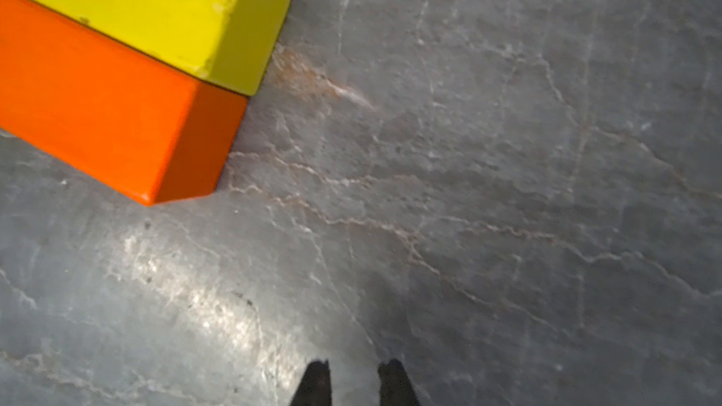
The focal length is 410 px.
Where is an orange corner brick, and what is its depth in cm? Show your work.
Location: (121, 115)
Edge pixels: (70, 164), (124, 45)
Span in pixels = √((124 - 70)² + (164 - 45)²) = 131 px
Actual span ≈ 2.9 cm
Depth = focal length × actual span / span in pixels = 410 × 2.9 / 131 = 9.1 cm
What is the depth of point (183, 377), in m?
0.124
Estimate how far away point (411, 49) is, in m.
0.116
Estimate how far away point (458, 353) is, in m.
0.112
